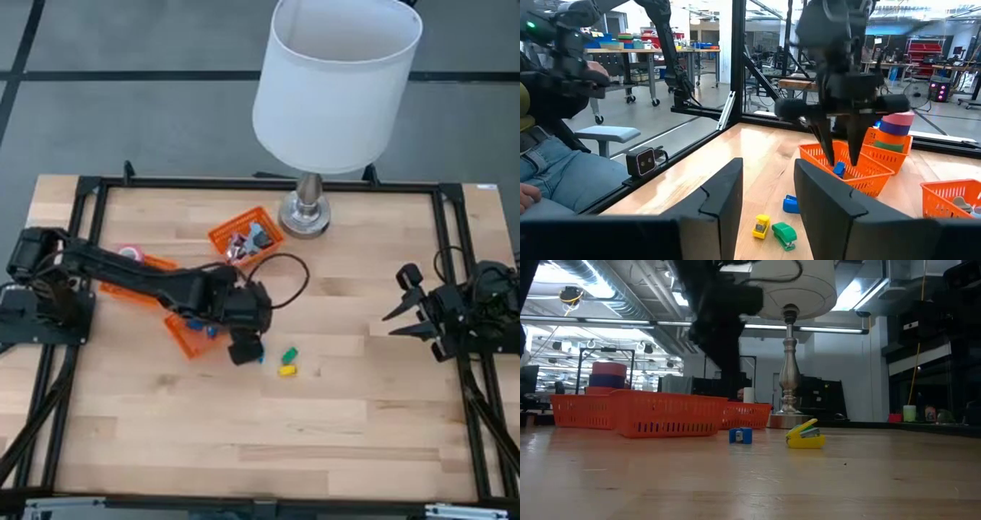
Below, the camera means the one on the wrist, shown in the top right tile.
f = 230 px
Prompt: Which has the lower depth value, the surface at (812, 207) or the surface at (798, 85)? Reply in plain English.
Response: The surface at (812, 207), by the look of it.

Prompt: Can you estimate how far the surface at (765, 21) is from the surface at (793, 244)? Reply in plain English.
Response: roughly 405.4 centimetres

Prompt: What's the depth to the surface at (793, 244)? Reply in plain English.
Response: That's 31.1 centimetres.

